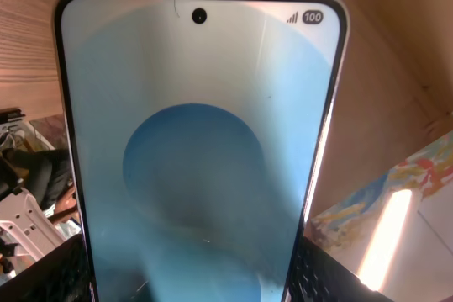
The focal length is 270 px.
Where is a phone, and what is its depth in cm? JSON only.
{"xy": [200, 78], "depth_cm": 6.9}
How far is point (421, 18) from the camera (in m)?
0.60
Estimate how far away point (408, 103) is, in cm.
76.8
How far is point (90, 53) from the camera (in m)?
0.07
